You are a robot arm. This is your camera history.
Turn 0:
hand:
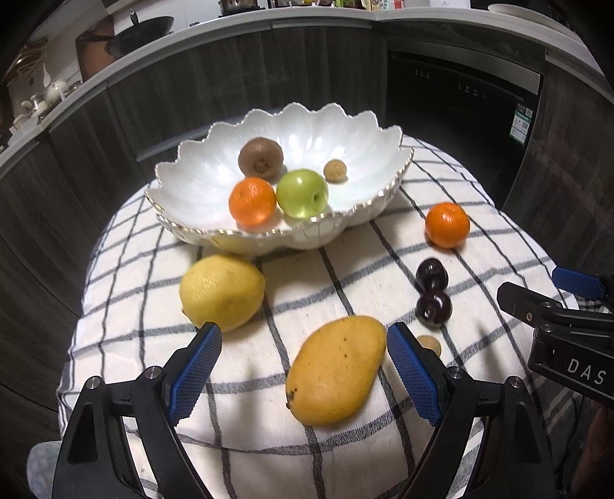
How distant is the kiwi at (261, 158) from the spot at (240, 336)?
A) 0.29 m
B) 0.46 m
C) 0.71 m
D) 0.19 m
D
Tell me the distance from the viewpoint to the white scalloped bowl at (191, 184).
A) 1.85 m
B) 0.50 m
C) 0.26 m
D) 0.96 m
C
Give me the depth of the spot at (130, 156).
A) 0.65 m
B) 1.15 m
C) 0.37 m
A
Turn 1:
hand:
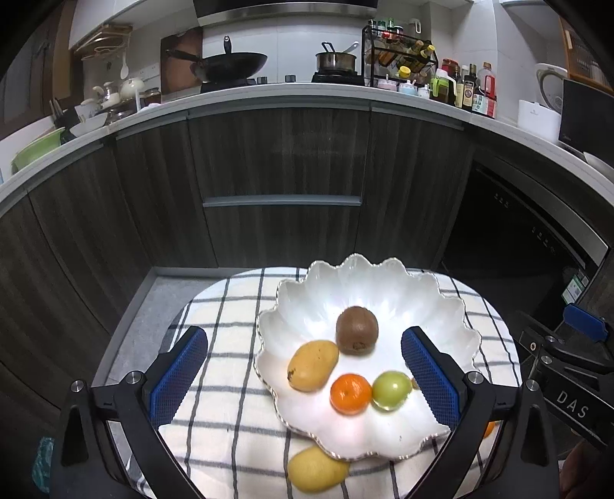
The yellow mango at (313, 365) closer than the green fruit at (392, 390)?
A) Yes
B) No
B
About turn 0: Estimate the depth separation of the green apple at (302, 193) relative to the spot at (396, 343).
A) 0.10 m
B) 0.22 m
A
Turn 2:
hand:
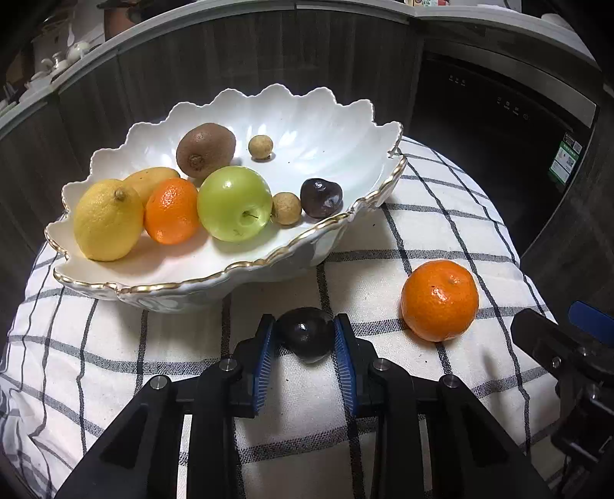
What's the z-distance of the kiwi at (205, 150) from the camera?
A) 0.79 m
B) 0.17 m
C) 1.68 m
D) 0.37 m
B
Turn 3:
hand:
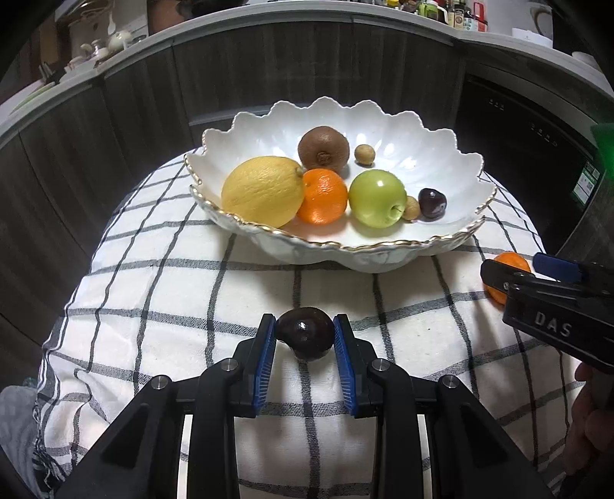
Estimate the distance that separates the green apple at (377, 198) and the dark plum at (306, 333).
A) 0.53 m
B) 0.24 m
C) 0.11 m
C
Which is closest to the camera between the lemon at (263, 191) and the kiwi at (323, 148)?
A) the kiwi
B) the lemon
B
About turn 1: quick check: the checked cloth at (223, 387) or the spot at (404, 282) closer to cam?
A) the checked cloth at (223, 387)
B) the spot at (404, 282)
A
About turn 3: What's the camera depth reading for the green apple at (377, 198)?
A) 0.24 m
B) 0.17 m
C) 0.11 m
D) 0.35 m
B
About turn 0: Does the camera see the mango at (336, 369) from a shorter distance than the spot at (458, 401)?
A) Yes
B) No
B
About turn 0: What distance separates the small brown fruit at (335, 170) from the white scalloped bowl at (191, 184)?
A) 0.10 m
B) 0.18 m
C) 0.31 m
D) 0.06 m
B
